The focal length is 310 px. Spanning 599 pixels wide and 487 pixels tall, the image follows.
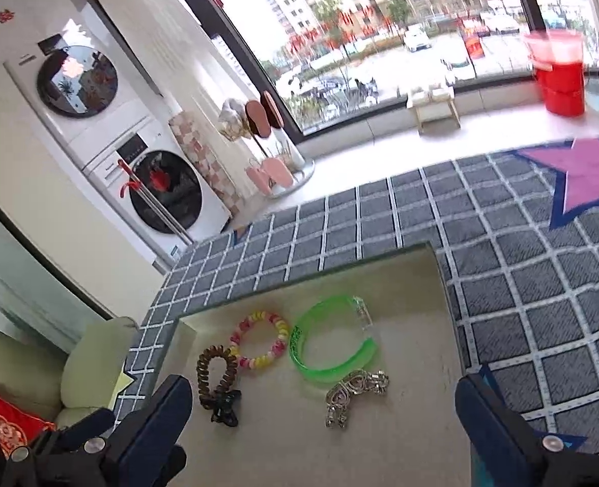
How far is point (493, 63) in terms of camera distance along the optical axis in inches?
53.57

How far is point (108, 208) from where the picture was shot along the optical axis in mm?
1292

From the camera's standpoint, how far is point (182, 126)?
1700mm

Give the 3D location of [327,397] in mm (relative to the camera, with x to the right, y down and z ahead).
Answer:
(19, 107, 199)

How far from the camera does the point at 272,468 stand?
182mm

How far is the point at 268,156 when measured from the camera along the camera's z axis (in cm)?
186.8

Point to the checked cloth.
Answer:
(560,328)

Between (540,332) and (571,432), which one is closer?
(571,432)

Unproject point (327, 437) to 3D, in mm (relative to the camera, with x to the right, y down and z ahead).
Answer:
(18, 130, 182)

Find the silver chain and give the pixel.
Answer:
(354, 392)

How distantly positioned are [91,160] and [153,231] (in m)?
0.500

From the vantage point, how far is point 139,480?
0.057m

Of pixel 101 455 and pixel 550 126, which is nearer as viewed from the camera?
pixel 101 455

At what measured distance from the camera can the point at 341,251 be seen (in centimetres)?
32.7

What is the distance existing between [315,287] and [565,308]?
20.5 centimetres

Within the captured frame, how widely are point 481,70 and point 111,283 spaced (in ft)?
6.997

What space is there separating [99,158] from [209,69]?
2.902 feet

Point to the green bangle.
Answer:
(326, 374)

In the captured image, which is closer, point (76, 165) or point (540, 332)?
point (540, 332)

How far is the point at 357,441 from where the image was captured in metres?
0.170
